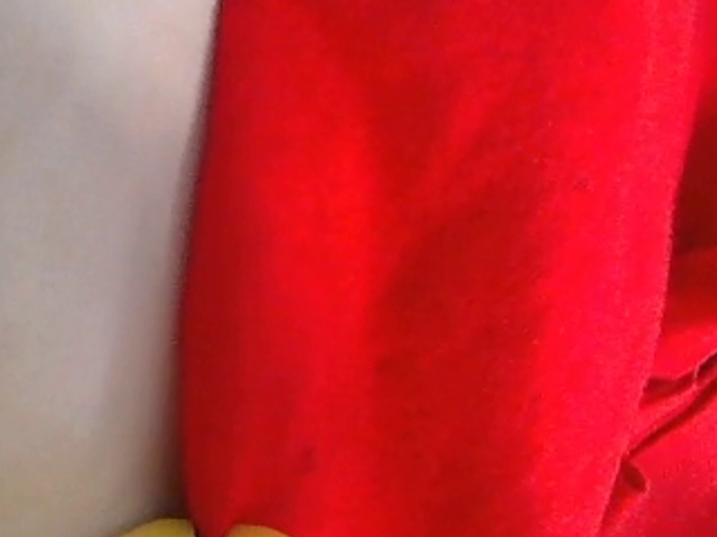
**Question:** How far away does point (133, 43) sit from the point where this was shot in centimeters?
**Answer:** 7.5 cm.

**Question:** Find the distance between point (607, 198) and the camera. [centimeters]
**Answer:** 9.7 cm.

**Question:** Work out how far point (212, 21) is from the camera's viewpoint. [centimeters]
**Answer:** 8.3 cm.

**Question:** Where along the depth axis is point (329, 120), counting from the camera in centimeters?
**Answer:** 8.6 cm.

